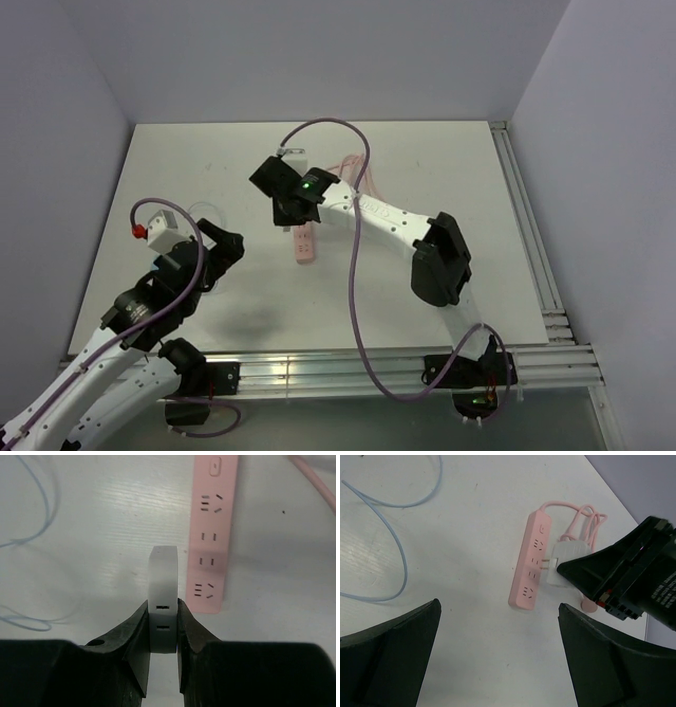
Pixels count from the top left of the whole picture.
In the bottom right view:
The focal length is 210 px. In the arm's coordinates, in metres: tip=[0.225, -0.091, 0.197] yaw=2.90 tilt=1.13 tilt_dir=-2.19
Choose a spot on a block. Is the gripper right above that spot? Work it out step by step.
Block: pixel (565, 554)
Spot straight below the gripper: (425, 605)
Offset right in the picture ≈ 0.144 m
Offset up in the picture ≈ 0.072 m
Picture right, in the arm's axes = (cos(yaw), sin(yaw)) = (cos(2.90), sin(2.90)) = (-0.971, 0.239)
Picture up, in the arm's axes = (-sin(yaw), cos(yaw)) = (-0.239, -0.971)
Move = offset right * picture right + offset up * picture up = 0.144 * (-0.971, 0.239) + 0.072 * (-0.239, -0.971) = (-0.157, -0.035) m
New position = tip + move = (0.225, -0.091) + (-0.157, -0.035) = (0.068, -0.126) m
Length of the move = sqrt((-0.157)^2 + (-0.035)^2) = 0.161 m
Lined up (within 0.02 m)? 0.161 >= 0.02, so no
